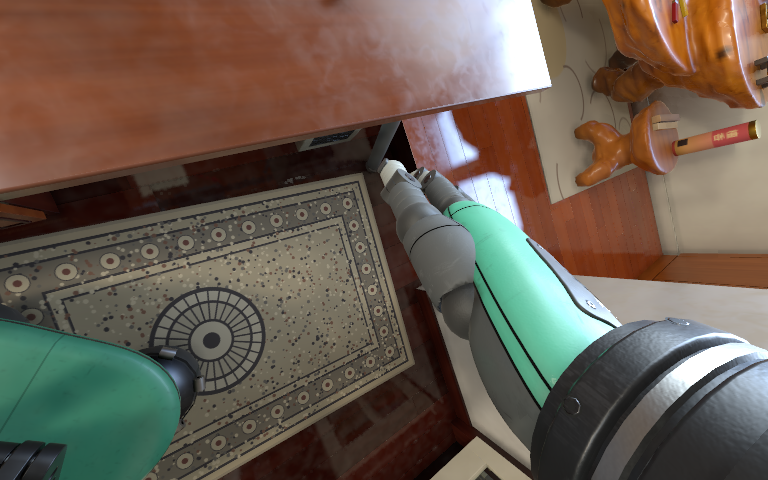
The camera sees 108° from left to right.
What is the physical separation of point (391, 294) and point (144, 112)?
1.015 meters

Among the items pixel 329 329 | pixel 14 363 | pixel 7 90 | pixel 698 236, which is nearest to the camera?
pixel 7 90

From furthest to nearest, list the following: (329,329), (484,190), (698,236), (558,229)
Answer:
(698,236), (558,229), (484,190), (329,329)

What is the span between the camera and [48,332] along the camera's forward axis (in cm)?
55.7

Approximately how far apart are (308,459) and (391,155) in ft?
3.932

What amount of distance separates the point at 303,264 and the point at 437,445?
101.1 cm

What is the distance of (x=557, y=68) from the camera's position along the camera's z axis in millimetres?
1483

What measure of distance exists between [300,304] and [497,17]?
93.9 cm

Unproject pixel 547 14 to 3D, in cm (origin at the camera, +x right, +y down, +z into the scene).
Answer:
(84.6, -116.6, 146.0)

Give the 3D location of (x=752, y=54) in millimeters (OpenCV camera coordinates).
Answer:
(1351, -680, 1036)

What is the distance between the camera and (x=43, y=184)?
0.714 feet

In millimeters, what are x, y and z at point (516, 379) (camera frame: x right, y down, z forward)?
(33, 34, 70)

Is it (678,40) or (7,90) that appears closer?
(7,90)

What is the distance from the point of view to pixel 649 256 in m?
1.888

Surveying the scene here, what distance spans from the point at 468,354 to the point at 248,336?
30.93 inches

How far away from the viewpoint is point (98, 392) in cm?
57.3

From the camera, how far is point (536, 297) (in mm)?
78

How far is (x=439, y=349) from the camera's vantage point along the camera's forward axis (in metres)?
1.224

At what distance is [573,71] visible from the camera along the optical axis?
60.94 inches

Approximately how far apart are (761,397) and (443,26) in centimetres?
48.4

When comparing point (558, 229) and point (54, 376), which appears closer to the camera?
point (54, 376)

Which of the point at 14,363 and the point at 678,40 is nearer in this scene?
the point at 14,363

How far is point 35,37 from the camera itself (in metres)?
0.217
